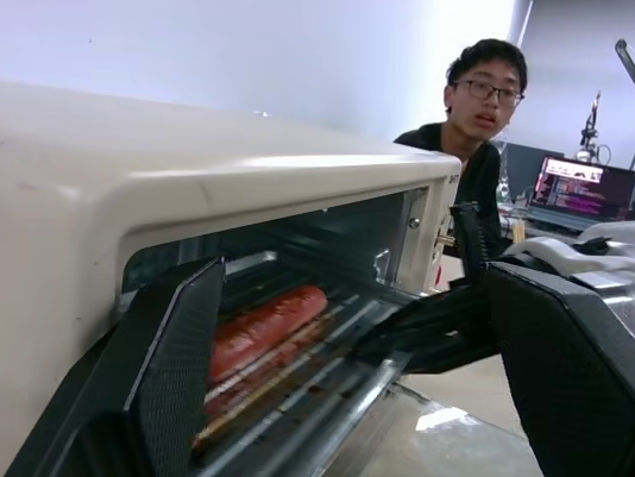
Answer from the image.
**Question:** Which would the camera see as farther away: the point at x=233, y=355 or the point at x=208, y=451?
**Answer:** point at x=233, y=355

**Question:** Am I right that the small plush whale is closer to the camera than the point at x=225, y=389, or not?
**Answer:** can't see any small plush whale

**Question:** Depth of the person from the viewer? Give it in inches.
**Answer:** 38.9

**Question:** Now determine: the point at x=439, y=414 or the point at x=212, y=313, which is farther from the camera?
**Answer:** point at x=439, y=414

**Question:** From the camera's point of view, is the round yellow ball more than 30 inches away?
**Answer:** not in the image

